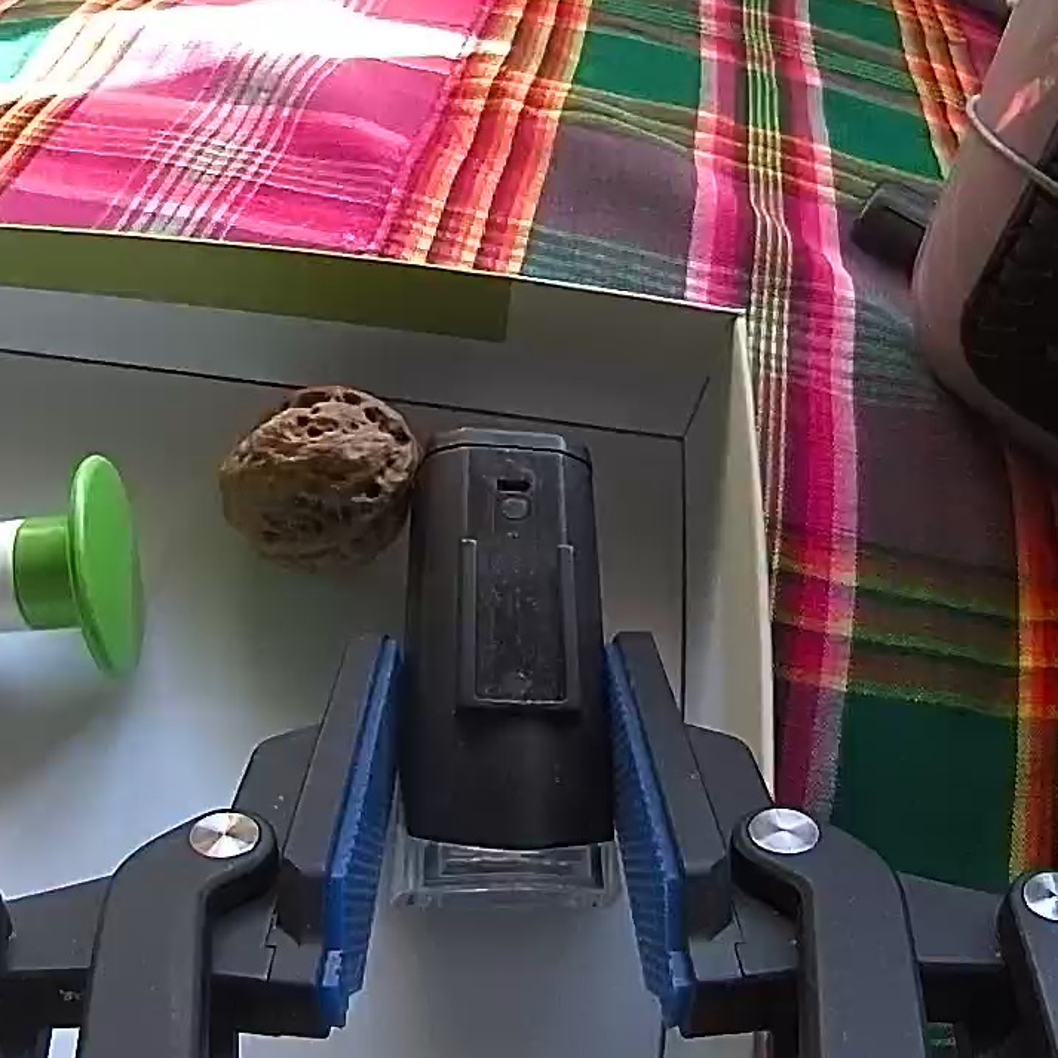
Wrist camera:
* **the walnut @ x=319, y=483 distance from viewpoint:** 128 millimetres
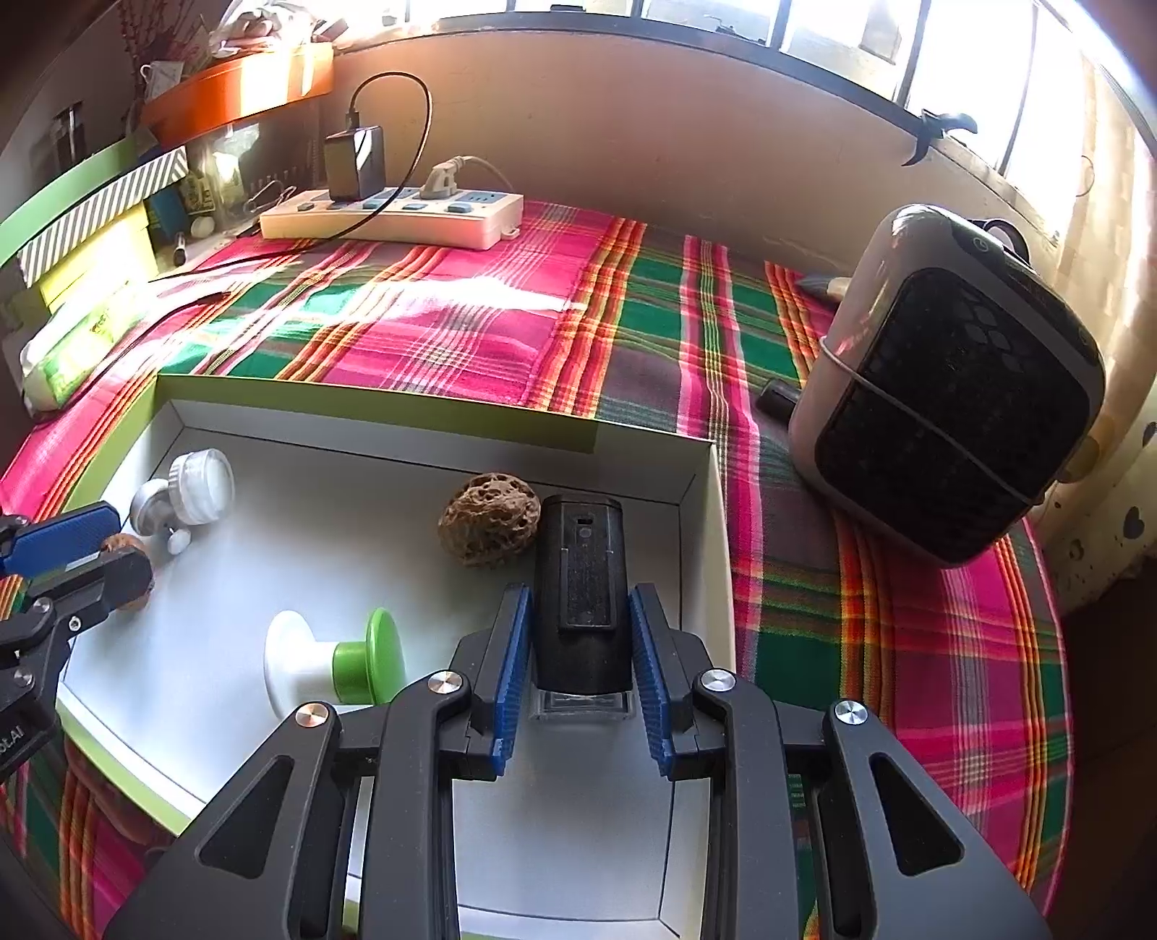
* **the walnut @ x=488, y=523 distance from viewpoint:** 119 millimetres
